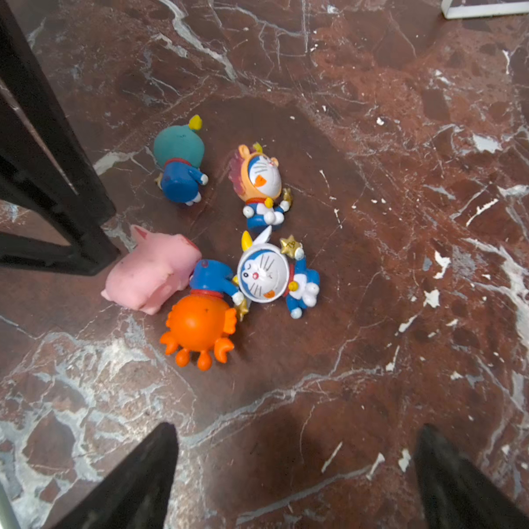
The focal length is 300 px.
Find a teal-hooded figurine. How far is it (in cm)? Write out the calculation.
Position in the image: (177, 146)
Opposite edges: (157, 164), (202, 159)
Size in the image = √((202 − 157)² + (164 − 159)²) = 45 px
Actual size ≈ 2.6 cm
Depth = focal length × actual size / size in the image = 300 × 2.6 / 45 = 17.3 cm
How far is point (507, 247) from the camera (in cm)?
18.9
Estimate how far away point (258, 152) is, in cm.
17.9
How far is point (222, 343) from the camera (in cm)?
14.2
